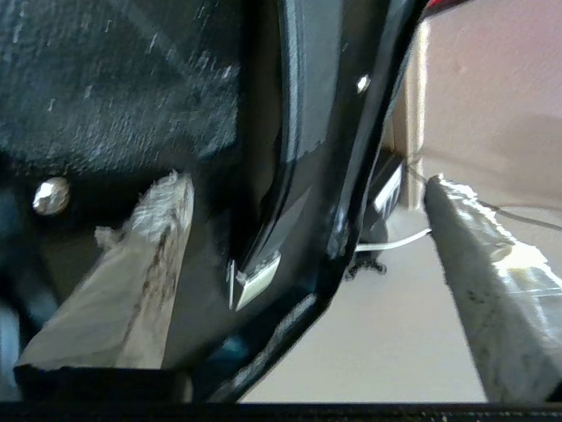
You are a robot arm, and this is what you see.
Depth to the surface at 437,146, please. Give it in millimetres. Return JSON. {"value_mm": 573}
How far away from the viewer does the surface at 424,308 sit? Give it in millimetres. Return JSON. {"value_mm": 706}
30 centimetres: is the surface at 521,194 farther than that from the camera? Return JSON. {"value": true}
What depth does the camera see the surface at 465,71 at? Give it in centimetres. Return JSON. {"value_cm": 41.7}
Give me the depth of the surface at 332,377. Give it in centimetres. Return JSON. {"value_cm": 69.8}
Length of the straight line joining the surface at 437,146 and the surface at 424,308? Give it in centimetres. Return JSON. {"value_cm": 31.1}
